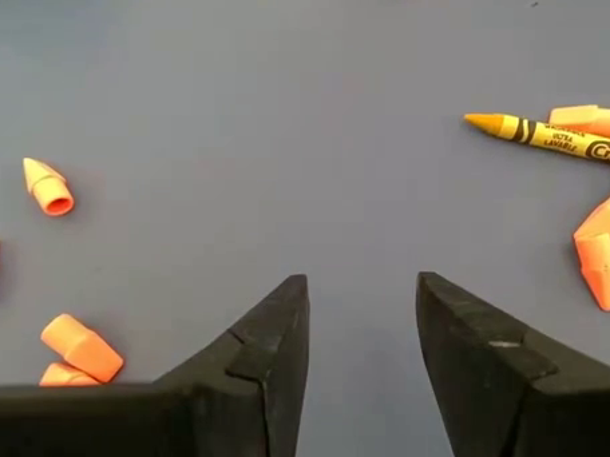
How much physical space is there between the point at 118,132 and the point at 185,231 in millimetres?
53

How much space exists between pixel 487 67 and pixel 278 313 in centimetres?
14.9

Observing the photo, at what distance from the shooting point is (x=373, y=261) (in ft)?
0.488

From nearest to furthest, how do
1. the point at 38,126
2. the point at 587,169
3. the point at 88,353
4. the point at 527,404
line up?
1. the point at 527,404
2. the point at 88,353
3. the point at 587,169
4. the point at 38,126

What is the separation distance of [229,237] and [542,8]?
168 mm

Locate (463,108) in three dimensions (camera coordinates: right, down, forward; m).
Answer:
(0.063, -0.047, 0.169)

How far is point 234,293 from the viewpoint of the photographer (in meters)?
0.148

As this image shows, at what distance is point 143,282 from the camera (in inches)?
5.95

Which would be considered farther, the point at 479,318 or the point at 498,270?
the point at 498,270

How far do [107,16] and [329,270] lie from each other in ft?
0.510

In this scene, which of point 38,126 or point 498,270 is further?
point 38,126

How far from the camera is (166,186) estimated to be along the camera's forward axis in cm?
16.4

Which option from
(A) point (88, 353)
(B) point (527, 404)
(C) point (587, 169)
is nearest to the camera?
(B) point (527, 404)

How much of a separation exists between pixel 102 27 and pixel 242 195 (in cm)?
10.9

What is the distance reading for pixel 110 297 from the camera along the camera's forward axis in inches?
5.90

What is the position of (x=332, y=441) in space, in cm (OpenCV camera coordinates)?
(0.8, 6.4, 12.9)

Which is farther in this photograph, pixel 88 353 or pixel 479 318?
pixel 88 353

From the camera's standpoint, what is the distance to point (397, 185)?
159mm

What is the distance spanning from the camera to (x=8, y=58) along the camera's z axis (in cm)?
19.2

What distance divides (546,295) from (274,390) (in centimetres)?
11.1

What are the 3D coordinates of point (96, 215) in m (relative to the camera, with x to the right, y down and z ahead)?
(-0.076, -0.005, 0.161)

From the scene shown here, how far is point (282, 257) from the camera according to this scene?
15.1 cm

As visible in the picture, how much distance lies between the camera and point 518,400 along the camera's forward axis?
62mm
